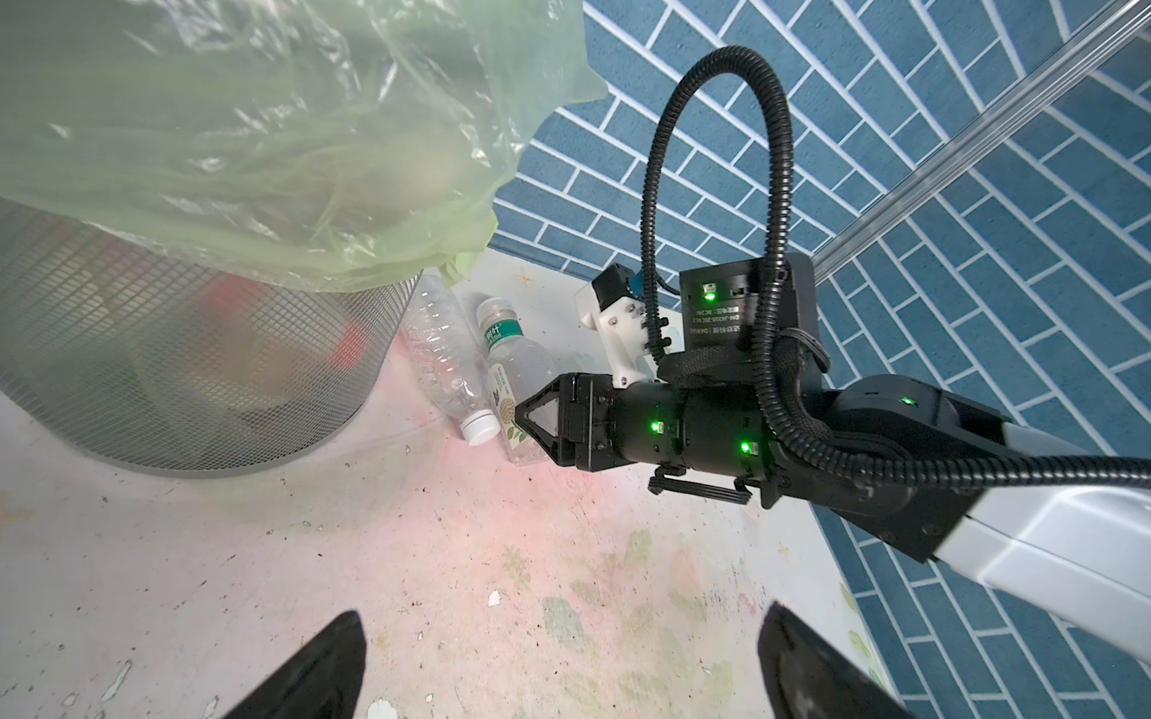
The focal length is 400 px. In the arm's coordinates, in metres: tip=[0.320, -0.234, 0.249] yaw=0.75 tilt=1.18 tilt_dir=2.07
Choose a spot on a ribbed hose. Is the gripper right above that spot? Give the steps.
Ribbed hose: at (977, 473)
Where the gripper would land: (359, 688)
Offset right in the image ≈ 0.162 m
Offset up in the image ≈ 0.055 m
Image right, in the arm's axes = (cos(yaw), sin(yaw)) = (cos(0.75), sin(0.75)) = (0.732, 0.682)
Image up, in the arm's axes = (-sin(yaw), cos(yaw)) = (-0.682, 0.732)
Move = offset right × image right + offset up × image up = 0.162 × (0.732, 0.682) + 0.055 × (-0.682, 0.732) = (0.081, 0.151) m
Target = tip + move = (0.320, -0.234) + (0.081, 0.151) = (0.401, -0.083) m
Distance to move = √(0.081² + 0.151²) = 0.171 m
Lined up (within 0.02 m)? 0.171 ≥ 0.02, so no
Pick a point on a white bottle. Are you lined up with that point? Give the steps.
White bottle: at (445, 353)
Where the gripper would land: (359, 688)
Offset right in the image ≈ 0.008 m
Offset up in the image ≈ 0.267 m
Image right, in the arm's axes = (cos(yaw), sin(yaw)) = (cos(0.75), sin(0.75)) = (0.732, 0.682)
Image up, in the arm's axes = (-sin(yaw), cos(yaw)) = (-0.682, 0.732)
Move = offset right × image right + offset up × image up = 0.008 × (0.732, 0.682) + 0.267 × (-0.682, 0.732) = (-0.176, 0.201) m
Target = tip + move = (0.320, -0.234) + (-0.176, 0.201) = (0.144, -0.033) m
Distance to move = √((-0.176)² + 0.201²) = 0.267 m
Lined up (within 0.02 m)? 0.267 ≥ 0.02, so no
